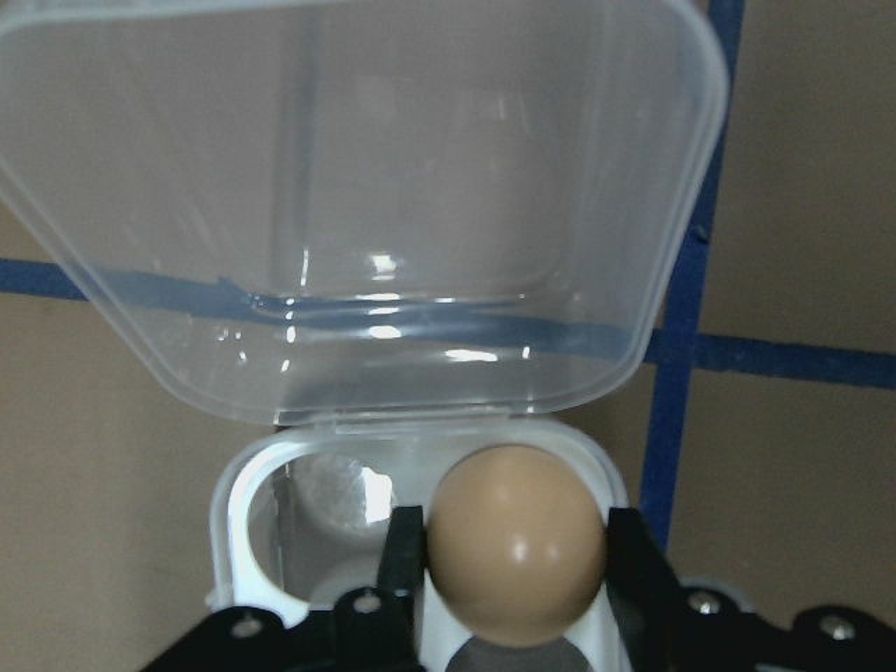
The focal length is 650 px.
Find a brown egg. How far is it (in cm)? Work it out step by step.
Pixel: (514, 532)
Endpoints: (429, 546), (605, 546)
Apparent size = 605 − 429 = 176 px
Real size ≈ 3.8 cm
Distance from the camera = focal length × real size / apparent size = 650 × 3.8 / 176 = 14.0 cm
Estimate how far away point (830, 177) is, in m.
0.182
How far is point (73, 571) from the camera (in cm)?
19.8
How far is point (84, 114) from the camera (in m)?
0.183
